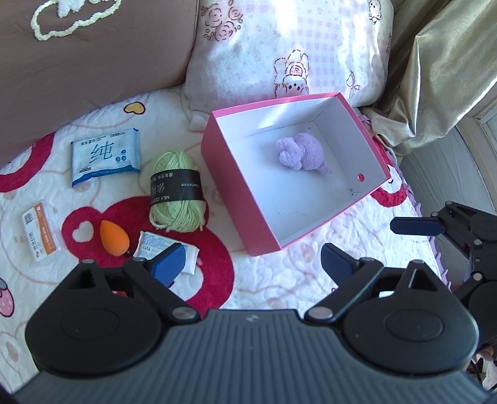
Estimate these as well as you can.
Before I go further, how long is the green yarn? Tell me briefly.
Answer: 11.4 cm.
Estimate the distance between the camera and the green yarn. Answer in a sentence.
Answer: It's roughly 28.8 cm from the lens.
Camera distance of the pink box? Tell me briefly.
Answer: Somewhere near 32.0 cm.
